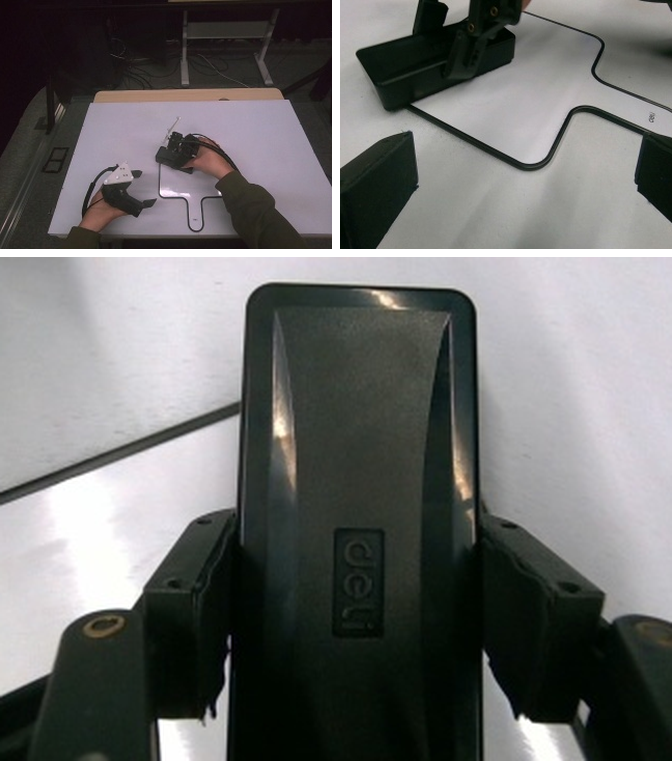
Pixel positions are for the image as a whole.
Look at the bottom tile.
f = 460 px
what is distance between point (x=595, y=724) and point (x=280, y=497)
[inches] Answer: Looks like 2.3in.
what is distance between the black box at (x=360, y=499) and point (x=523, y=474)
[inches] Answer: Looks like 2.7in.
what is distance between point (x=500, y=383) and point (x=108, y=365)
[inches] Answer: Looks like 4.4in.
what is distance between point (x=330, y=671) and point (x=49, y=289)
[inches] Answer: Looks like 5.1in.
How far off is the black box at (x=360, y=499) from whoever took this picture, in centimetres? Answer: Looks like 8.1cm.
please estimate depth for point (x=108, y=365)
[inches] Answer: That's 4.8in.
